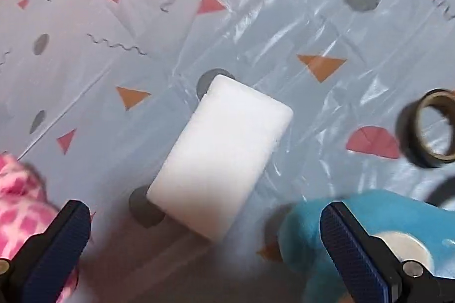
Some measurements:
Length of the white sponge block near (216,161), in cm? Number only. 9
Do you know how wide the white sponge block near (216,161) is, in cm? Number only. 6
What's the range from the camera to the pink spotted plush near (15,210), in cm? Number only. 17
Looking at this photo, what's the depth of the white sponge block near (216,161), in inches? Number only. 7
